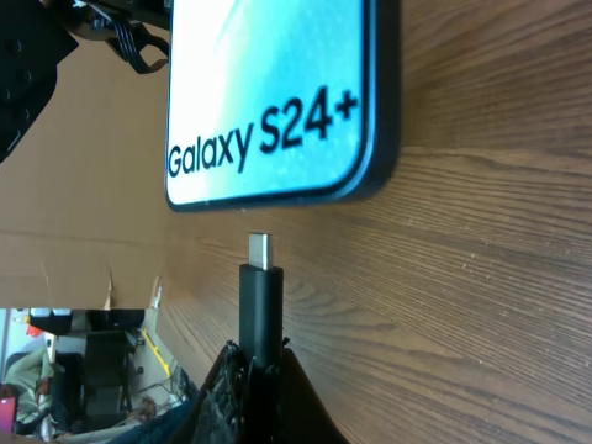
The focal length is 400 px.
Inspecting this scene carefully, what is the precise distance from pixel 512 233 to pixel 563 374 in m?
0.097

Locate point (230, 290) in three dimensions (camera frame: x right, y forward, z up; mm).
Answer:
(-107, 639, -110)

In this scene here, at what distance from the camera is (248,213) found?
0.616m

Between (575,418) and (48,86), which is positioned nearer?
(48,86)

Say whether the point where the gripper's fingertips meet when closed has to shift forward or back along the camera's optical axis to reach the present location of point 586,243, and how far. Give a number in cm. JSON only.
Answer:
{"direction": "forward", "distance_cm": 17.2}

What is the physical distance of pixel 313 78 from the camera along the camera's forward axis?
2.61 inches

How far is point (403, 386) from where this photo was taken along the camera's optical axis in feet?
1.193

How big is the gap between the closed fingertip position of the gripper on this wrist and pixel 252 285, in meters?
0.022

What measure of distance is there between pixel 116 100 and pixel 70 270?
1.192ft

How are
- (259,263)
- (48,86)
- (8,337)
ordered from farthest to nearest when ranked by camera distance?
(8,337), (48,86), (259,263)

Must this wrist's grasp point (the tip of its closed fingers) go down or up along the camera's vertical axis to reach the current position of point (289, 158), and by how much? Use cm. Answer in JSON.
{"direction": "up", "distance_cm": 4.6}

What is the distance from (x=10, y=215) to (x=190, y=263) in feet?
1.148

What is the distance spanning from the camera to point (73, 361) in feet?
10.389

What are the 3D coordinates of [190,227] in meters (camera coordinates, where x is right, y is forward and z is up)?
(-0.213, 0.794, -0.011)

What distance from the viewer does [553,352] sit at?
275mm

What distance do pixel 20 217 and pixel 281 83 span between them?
33.00 inches

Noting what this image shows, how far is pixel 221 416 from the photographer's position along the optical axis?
6.1 centimetres

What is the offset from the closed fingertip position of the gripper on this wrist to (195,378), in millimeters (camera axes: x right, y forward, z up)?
(-174, 613, -246)

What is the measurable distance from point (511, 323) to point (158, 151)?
2.500 ft

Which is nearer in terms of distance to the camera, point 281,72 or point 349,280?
point 281,72

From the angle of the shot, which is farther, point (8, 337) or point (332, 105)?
point (8, 337)

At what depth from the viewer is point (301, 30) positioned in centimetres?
7.0

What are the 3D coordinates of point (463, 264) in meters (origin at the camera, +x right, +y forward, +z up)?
(0.133, 0.330, -0.034)

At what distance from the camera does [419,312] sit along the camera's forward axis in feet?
1.175

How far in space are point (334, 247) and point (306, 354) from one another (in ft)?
0.436

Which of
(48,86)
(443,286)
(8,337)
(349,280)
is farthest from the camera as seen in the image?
(8,337)

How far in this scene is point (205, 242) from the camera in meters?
0.733
